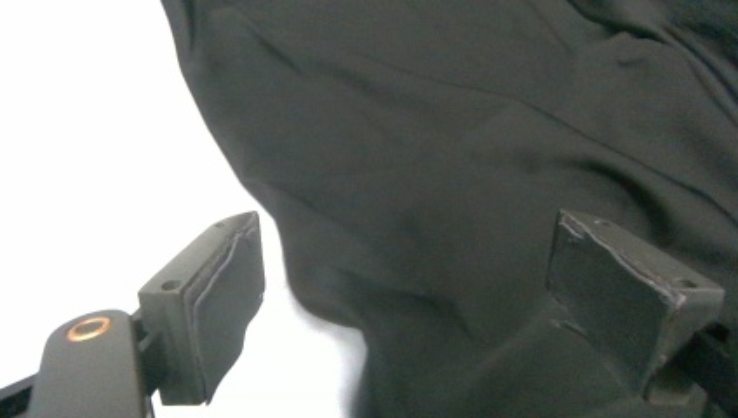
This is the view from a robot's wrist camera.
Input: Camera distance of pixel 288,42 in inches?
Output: 6.2 inches
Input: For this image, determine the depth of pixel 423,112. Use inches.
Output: 6.3 inches
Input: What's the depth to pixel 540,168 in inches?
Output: 6.4 inches
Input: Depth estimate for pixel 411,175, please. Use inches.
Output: 5.8 inches
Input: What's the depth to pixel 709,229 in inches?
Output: 6.7 inches
